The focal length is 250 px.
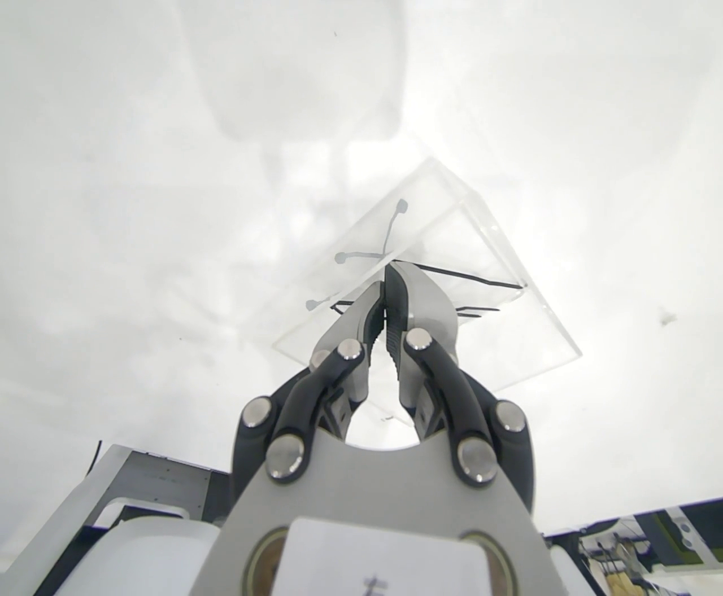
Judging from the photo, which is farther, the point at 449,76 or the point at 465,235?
the point at 465,235

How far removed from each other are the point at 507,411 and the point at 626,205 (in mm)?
111

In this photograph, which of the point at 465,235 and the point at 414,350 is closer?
the point at 414,350

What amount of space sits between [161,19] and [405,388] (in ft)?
0.46

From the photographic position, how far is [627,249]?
125 mm

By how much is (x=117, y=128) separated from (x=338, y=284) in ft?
0.34

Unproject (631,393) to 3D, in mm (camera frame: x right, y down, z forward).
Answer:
(196, 91, 199)

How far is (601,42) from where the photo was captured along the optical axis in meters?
0.08

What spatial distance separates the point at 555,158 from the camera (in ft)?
0.33

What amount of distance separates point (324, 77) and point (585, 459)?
0.40 m

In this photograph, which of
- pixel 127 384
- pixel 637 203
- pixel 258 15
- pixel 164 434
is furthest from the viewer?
pixel 164 434

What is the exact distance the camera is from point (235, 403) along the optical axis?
7.72 inches

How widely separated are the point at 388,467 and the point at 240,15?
13.2 cm

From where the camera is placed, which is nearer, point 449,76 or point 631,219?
point 449,76

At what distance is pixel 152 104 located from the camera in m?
0.09

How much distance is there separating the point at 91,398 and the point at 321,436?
0.802 ft

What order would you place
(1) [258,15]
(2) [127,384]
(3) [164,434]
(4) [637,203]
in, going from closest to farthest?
(1) [258,15] → (4) [637,203] → (2) [127,384] → (3) [164,434]

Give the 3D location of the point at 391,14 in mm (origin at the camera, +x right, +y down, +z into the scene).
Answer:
(3, -81, 77)

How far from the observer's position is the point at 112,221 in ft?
0.37

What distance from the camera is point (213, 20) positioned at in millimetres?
77

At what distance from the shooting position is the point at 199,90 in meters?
0.09

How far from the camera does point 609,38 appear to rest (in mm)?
81

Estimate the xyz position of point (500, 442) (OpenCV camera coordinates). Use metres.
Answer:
(0.029, 0.041, 0.063)
